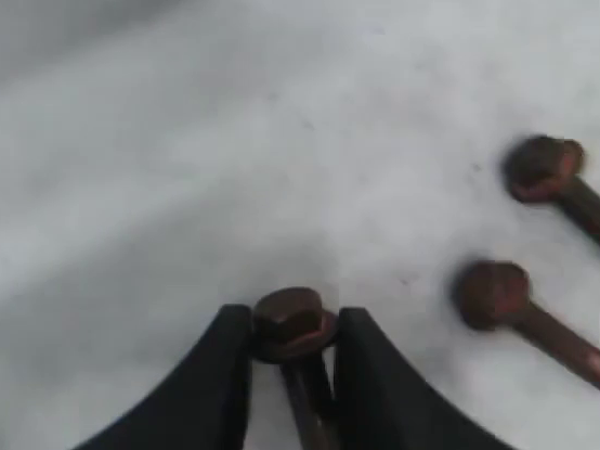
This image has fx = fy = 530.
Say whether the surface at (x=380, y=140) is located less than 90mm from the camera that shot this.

No

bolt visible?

Yes

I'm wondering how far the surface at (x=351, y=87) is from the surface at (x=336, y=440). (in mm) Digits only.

83

